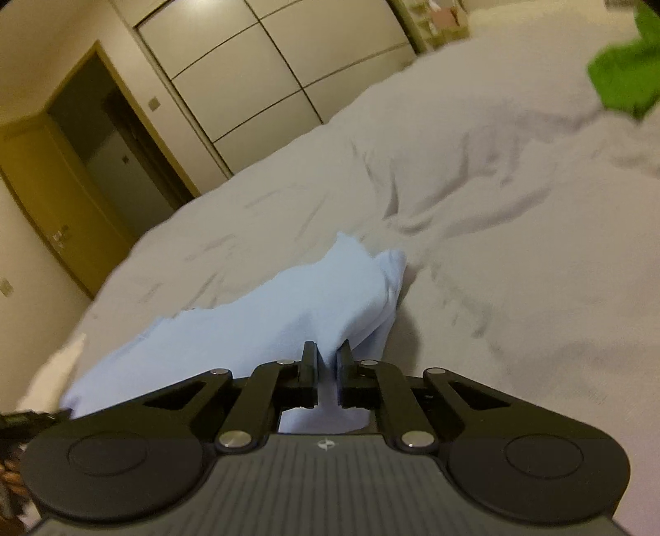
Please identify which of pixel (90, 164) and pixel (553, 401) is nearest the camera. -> pixel (553, 401)
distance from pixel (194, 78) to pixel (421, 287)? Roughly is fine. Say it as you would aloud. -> two hundred thirty-three centimetres
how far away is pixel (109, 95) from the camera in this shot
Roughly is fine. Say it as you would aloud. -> one hundred ninety-seven centimetres
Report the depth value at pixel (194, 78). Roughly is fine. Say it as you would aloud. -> one hundred seventy centimetres
